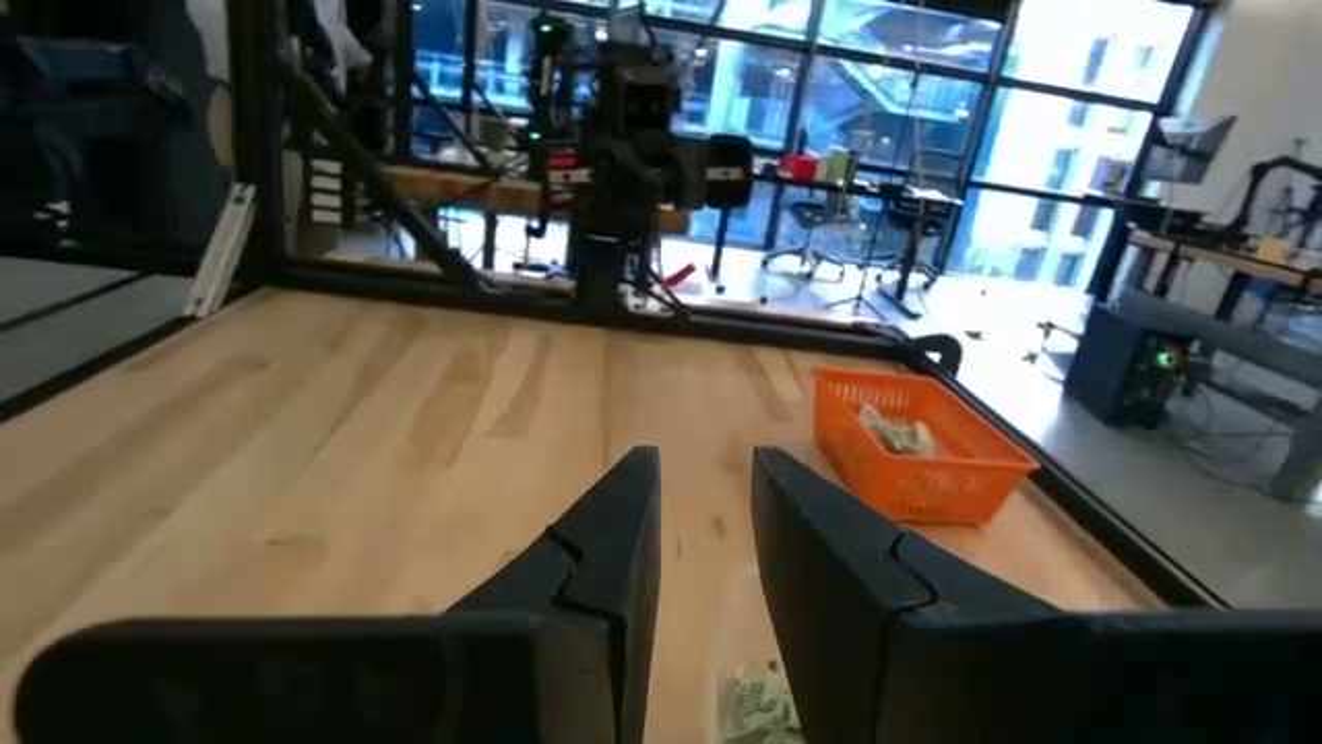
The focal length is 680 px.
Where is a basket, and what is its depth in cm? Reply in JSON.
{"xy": [953, 486], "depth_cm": 43.9}
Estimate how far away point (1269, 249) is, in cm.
285.5
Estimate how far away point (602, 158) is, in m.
0.56
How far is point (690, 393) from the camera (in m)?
0.61
